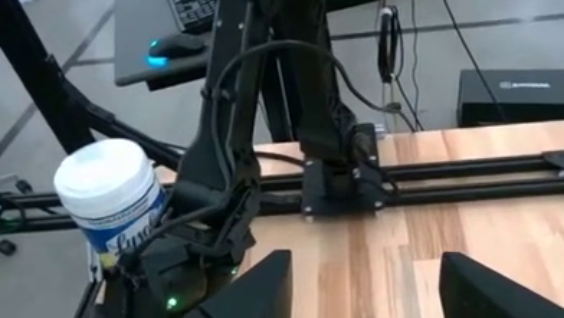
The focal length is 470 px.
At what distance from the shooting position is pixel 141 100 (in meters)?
2.715

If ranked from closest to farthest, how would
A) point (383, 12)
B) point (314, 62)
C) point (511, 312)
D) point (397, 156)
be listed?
point (511, 312) → point (314, 62) → point (397, 156) → point (383, 12)

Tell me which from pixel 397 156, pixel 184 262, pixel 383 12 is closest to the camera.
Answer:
pixel 184 262

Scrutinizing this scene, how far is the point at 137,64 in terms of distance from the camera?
1.048 meters

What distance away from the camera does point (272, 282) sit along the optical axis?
3.39 inches

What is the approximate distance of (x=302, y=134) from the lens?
0.633 meters

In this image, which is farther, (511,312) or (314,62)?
(314,62)

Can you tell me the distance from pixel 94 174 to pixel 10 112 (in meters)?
2.755

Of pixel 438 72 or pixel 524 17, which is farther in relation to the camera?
pixel 524 17

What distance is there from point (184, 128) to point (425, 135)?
1.774 metres

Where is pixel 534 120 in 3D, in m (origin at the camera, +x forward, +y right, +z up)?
(1.915, 1.077, 0.167)

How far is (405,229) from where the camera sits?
675 millimetres

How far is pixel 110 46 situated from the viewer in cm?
328.2

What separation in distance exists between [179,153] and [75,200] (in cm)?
19.3

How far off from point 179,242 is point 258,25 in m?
0.202

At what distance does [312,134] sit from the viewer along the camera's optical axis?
0.627 metres

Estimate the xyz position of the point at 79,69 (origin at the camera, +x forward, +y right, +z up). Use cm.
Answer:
(309.7, -126.3, 55.5)

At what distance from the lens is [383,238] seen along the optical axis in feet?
2.198

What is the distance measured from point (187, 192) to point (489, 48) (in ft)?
8.796

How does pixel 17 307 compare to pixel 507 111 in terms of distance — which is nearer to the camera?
pixel 17 307

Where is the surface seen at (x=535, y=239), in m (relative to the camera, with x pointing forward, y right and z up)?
(0.621, 0.357, -0.113)

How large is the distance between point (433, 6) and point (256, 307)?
135.15 inches

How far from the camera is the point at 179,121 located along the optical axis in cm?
249.6
